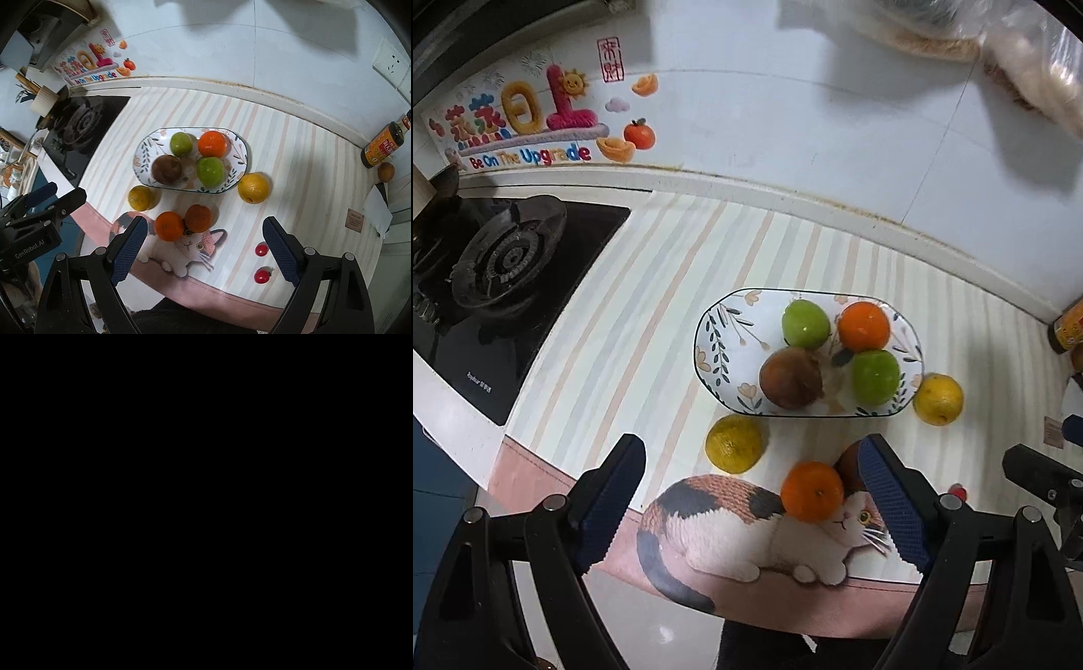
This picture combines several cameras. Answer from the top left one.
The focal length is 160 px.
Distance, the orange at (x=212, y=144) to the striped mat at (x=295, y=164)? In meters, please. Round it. Estimated: 0.21m.
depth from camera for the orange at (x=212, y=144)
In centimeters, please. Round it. Close to 33cm.
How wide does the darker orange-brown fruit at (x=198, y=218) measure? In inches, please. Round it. Somewhere near 2in.
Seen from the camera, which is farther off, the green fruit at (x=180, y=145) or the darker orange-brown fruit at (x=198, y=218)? It's the green fruit.
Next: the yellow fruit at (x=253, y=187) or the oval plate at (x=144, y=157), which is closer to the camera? The yellow fruit is nearer.
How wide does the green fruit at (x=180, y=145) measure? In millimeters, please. It's about 54mm across.
